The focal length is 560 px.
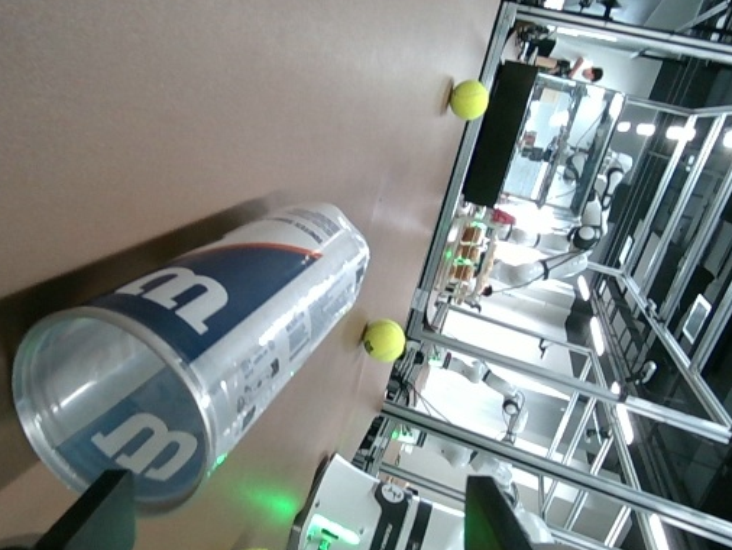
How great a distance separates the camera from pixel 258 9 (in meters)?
0.268

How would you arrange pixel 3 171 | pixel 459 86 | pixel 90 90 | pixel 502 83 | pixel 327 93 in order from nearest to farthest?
pixel 3 171 → pixel 90 90 → pixel 327 93 → pixel 459 86 → pixel 502 83

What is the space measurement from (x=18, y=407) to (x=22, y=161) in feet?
0.266

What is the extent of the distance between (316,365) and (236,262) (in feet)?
1.349

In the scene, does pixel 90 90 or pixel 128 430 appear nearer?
pixel 90 90

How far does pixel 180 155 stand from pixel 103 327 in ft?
0.269

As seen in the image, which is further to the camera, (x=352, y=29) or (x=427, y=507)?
(x=427, y=507)

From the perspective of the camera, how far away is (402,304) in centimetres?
130.2

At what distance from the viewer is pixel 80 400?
19.4 centimetres

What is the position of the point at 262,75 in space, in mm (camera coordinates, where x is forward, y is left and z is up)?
(293, 54, 104)

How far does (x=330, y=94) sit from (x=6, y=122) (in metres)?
0.276

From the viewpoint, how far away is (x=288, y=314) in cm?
23.1

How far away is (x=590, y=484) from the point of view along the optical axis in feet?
4.890

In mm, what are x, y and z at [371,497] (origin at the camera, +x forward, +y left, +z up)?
(860, -8, -346)

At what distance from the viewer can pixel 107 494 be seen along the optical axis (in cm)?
13.1

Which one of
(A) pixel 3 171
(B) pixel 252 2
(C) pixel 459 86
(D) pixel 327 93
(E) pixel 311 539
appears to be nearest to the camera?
(A) pixel 3 171

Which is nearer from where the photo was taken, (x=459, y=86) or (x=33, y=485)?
(x=33, y=485)

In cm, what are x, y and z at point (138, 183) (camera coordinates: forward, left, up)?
(21.7, 9.0, 3.6)

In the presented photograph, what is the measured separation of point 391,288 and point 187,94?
80.7cm

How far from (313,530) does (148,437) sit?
0.708 metres

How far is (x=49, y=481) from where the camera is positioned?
21.5 centimetres

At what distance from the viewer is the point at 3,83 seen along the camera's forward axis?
0.147m

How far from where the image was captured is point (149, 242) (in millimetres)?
236
